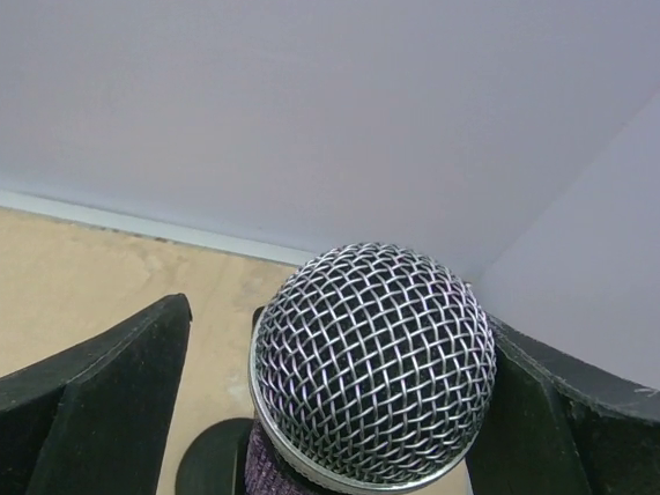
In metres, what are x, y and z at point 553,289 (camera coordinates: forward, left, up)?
(0.473, -0.208, -0.039)

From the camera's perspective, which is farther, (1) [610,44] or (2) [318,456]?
(1) [610,44]

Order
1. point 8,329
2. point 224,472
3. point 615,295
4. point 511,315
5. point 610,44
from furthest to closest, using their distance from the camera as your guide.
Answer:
1. point 511,315
2. point 8,329
3. point 224,472
4. point 615,295
5. point 610,44

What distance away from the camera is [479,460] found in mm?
111

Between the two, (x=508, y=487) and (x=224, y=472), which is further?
(x=224, y=472)

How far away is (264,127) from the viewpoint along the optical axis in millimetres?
454

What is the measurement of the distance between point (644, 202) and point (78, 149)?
510 mm

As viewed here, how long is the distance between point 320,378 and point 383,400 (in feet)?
0.039

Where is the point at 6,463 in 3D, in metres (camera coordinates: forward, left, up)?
(0.062, 0.041, -0.027)

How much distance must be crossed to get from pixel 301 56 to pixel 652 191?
0.285 m

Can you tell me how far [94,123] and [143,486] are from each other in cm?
43.5

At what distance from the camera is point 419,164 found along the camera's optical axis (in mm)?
477

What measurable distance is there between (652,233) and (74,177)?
541mm

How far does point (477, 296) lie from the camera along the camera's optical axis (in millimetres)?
619

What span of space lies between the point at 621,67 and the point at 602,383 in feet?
1.250

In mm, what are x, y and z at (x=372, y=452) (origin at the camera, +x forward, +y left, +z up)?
(91, -8, -37)

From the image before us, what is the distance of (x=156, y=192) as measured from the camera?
54.0 cm

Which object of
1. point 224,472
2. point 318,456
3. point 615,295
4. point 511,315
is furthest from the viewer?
point 511,315

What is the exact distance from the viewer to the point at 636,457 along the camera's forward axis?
0.058m

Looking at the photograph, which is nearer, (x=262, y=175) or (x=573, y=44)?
(x=573, y=44)

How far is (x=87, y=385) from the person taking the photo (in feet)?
0.280

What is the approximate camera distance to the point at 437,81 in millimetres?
402

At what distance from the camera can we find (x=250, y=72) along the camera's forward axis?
0.408 meters
